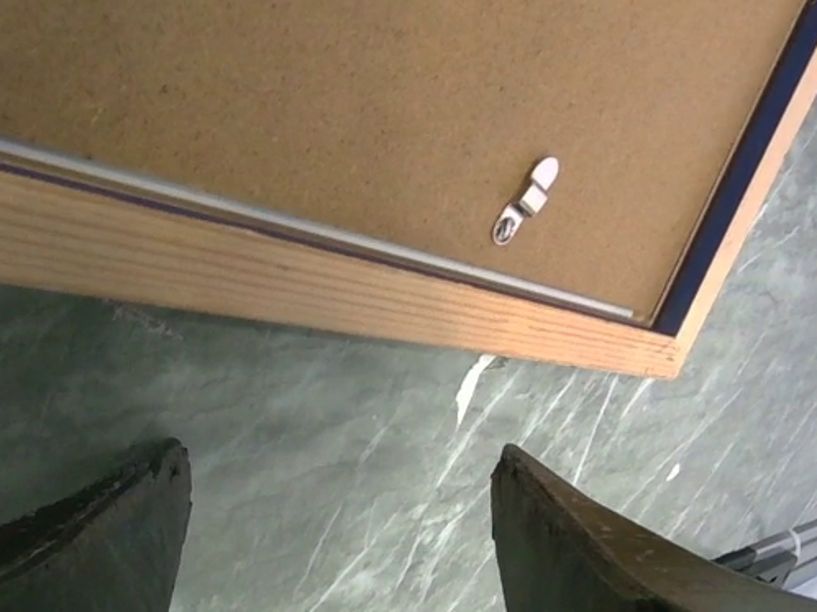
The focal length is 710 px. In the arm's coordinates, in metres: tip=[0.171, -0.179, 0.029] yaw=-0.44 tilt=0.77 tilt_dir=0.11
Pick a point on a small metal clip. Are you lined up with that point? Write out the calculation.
Small metal clip: at (525, 205)
Where the gripper would land if lowered straight down: (281, 409)
Error right in the picture: about 0.063 m
Error up in the picture: about 0.040 m
Picture right, in the arm's axes = (cos(yaw), sin(yaw)) = (cos(-0.44), sin(-0.44)) = (0.905, -0.426)
Picture up, in the arm's axes = (-sin(yaw), cos(yaw)) = (0.426, 0.905)
Move = error right * picture right + error up * picture up = 0.063 * (0.905, -0.426) + 0.040 * (0.426, 0.905) = (0.074, 0.009) m
New position = tip + move = (0.171, -0.179) + (0.074, 0.009) = (0.245, -0.170) m
Length of the move = sqrt(0.074^2 + 0.009^2) = 0.075 m
Lined up (within 0.02 m)? 0.075 >= 0.02, so no
